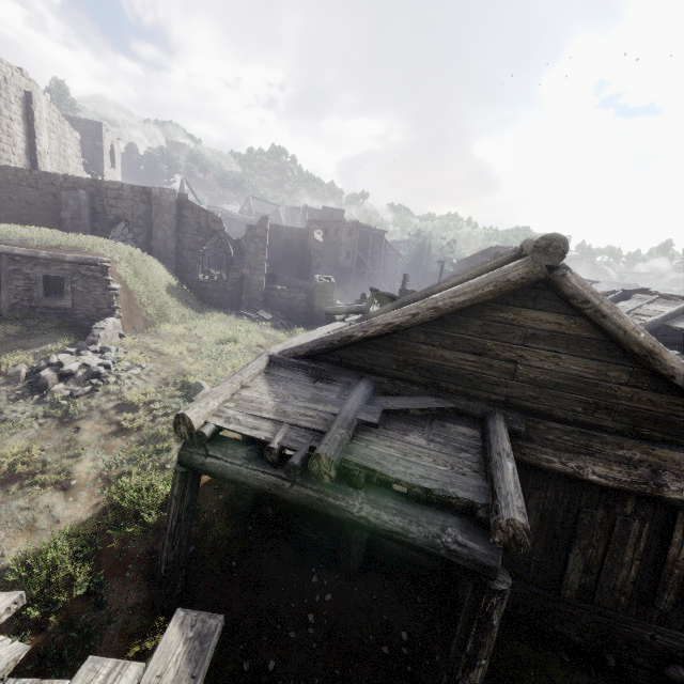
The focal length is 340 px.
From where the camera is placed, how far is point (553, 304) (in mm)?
5129

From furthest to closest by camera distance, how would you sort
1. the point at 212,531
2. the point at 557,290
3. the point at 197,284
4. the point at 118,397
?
1. the point at 197,284
2. the point at 118,397
3. the point at 212,531
4. the point at 557,290

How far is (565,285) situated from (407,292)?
1407 centimetres

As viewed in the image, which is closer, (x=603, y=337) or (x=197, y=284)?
(x=603, y=337)

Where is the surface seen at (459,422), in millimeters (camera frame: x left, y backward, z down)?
(-1940, -5668, 1337)

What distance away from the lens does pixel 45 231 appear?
14453 millimetres

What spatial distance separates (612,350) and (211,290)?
21.5m

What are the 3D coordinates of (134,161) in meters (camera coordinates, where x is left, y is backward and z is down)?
(46.61, -76.69, -40.38)

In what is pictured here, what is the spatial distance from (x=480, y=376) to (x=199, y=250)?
2030 cm

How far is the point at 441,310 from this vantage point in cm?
555

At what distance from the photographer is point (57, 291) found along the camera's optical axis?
1669 centimetres

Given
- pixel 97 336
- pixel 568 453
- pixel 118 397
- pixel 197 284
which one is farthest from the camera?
pixel 197 284

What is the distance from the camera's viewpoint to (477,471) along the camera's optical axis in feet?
15.1

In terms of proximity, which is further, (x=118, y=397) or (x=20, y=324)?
(x=20, y=324)

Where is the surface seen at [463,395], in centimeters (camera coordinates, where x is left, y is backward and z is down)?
(-213, -599, 95)

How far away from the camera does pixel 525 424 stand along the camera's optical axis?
5.60 m

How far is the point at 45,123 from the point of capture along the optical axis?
2294 cm

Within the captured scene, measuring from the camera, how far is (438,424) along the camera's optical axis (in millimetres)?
5559

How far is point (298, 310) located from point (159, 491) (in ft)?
55.5

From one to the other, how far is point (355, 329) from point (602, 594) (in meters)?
5.92

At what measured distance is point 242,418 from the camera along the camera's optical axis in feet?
17.4

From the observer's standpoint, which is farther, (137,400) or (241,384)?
(137,400)

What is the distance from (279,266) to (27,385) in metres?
32.7
